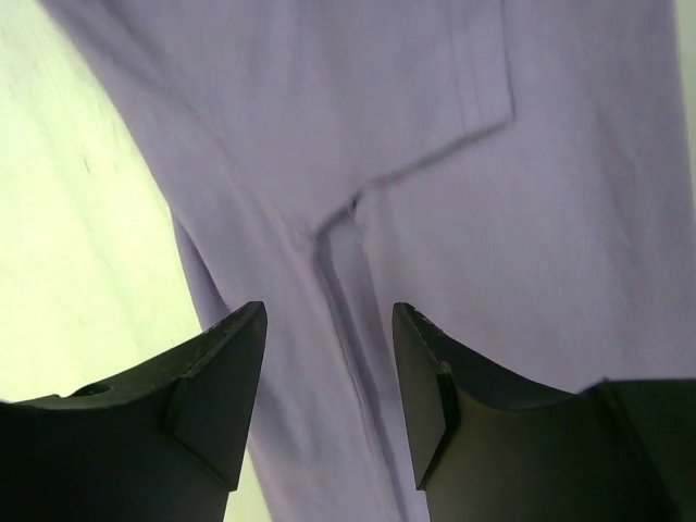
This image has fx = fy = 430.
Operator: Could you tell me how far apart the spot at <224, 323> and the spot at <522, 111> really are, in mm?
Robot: 136
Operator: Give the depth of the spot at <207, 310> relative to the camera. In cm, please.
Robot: 22.8
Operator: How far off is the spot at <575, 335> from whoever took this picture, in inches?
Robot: 7.2
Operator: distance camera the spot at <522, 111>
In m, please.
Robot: 0.163
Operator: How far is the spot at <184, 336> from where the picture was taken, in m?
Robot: 0.248
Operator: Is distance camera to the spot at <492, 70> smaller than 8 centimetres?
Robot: no
